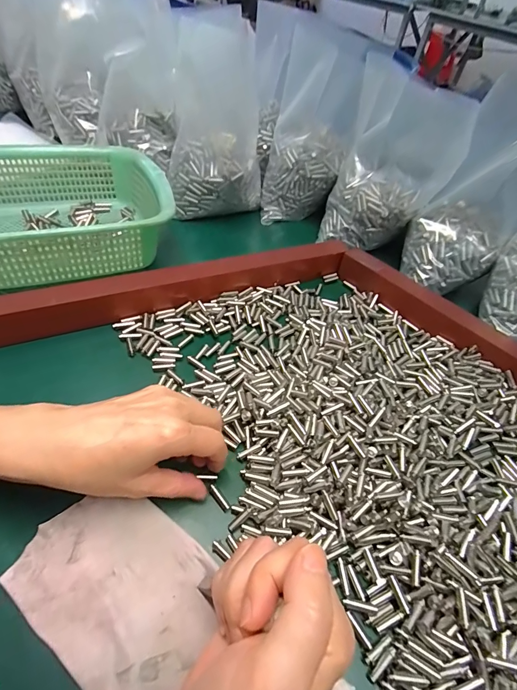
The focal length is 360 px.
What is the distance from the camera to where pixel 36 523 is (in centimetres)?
23.8

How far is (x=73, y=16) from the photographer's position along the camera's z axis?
548mm

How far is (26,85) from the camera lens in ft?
1.990

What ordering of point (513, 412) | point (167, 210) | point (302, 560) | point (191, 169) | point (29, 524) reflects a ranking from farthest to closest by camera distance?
point (191, 169)
point (167, 210)
point (513, 412)
point (29, 524)
point (302, 560)

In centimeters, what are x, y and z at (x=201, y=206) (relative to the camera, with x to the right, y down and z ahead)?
(-8.0, -19.6, 50.5)

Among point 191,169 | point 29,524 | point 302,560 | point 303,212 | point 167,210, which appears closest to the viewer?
point 302,560

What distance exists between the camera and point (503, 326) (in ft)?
1.262

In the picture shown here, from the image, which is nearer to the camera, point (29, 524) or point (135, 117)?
point (29, 524)

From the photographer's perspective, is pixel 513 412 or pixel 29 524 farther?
pixel 513 412

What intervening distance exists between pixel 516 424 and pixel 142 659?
0.339 m

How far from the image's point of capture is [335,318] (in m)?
0.400

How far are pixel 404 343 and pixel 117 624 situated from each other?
13.45 inches

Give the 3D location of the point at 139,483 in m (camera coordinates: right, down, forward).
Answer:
(-0.074, 0.086, 0.220)

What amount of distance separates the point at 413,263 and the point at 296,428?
279mm

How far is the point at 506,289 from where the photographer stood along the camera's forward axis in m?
0.382

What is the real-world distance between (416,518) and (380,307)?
0.792 ft

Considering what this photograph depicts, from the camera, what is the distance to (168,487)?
0.236m

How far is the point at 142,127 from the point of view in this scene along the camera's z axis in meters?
0.497

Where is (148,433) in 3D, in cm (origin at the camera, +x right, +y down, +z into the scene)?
(-6.5, 5.2, 21.0)

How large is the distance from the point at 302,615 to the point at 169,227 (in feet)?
1.641

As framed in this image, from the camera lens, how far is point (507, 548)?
0.243 m

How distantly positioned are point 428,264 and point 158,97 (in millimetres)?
431

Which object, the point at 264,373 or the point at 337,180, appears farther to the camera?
the point at 337,180
